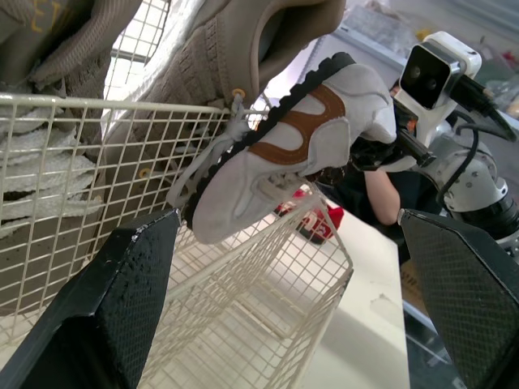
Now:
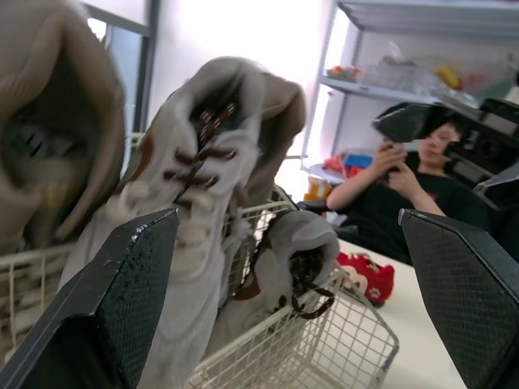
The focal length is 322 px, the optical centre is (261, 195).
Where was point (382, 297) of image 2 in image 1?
[326, 235]
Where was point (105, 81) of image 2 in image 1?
out of view
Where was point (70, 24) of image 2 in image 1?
out of view
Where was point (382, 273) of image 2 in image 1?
[331, 214]
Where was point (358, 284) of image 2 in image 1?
[307, 219]
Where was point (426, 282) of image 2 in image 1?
on the gripper
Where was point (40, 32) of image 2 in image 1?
out of view
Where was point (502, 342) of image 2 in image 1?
on the gripper
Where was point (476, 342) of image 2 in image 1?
on the gripper
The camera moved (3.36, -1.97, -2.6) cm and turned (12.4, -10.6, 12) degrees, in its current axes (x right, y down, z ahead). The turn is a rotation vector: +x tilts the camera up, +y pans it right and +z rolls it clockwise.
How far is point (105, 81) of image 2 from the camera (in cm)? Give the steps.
In image 1: out of view, so can't triangulate
Estimated depth ≈ 14.9 cm
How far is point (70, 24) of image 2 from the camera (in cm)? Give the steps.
In image 1: out of view, so can't triangulate
Estimated depth ≈ 13.7 cm
